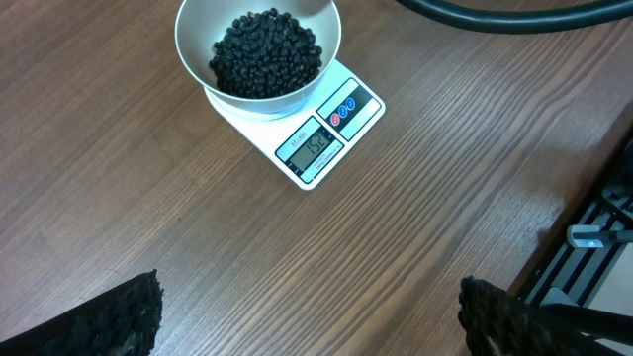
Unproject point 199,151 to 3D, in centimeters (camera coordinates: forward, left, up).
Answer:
(39.3, 14.6, 3.3)

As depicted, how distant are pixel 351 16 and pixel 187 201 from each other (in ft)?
1.097

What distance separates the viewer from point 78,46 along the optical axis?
0.416m

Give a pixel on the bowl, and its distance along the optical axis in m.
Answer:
[193, 59], 0.338 m

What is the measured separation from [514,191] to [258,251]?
0.329m

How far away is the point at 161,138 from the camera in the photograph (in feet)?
1.294

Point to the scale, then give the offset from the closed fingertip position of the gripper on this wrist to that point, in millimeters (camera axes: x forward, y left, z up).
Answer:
(331, 129), offset (294, -18, 94)

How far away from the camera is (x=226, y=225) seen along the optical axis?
0.375m

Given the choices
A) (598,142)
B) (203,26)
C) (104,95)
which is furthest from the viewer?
(598,142)

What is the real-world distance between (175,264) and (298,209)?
0.499 ft

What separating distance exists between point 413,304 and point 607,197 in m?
0.272

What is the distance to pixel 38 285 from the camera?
348 millimetres

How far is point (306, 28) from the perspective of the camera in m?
0.385

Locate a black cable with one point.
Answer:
(495, 15)

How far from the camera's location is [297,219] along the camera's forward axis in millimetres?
382

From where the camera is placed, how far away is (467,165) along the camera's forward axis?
0.411 m

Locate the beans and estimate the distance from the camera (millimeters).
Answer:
(264,54), 357 millimeters

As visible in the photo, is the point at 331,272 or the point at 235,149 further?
the point at 235,149

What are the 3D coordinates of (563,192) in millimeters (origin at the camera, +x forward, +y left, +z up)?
(411, -317, -18)

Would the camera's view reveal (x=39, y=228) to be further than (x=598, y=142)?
No

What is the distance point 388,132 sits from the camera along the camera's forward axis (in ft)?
1.359
